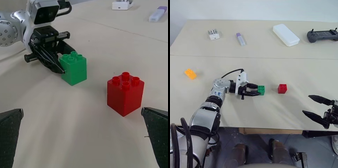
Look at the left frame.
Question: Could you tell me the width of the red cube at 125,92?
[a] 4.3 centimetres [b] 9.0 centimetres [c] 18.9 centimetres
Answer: a

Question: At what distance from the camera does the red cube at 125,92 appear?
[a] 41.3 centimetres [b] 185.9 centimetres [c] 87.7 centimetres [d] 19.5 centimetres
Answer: d

